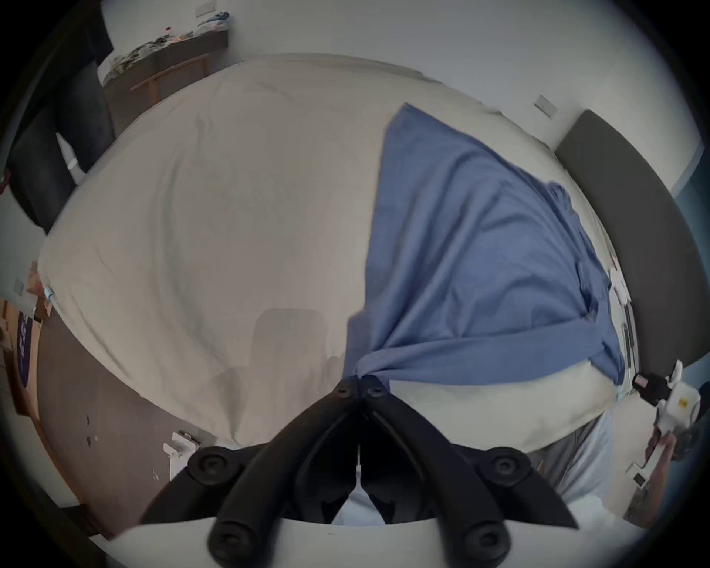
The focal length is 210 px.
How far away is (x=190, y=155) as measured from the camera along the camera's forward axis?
0.244 metres
